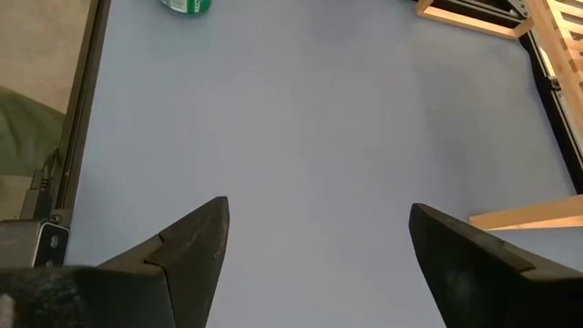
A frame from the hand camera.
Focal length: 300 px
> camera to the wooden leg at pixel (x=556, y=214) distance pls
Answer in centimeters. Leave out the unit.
30.6
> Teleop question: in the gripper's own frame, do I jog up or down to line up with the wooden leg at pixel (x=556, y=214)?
down
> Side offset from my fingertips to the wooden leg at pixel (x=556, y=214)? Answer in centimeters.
26.4 to the right
